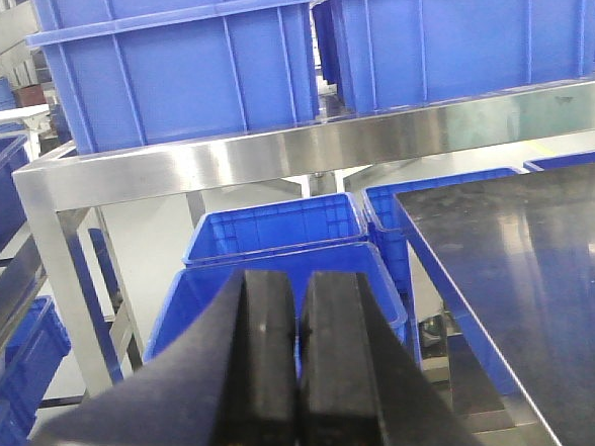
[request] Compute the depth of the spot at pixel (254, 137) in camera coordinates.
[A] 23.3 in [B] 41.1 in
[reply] [A] 23.3 in
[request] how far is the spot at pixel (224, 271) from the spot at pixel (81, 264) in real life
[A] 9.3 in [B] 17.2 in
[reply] [B] 17.2 in
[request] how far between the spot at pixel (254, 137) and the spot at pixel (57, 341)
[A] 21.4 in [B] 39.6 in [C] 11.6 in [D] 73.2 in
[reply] [B] 39.6 in
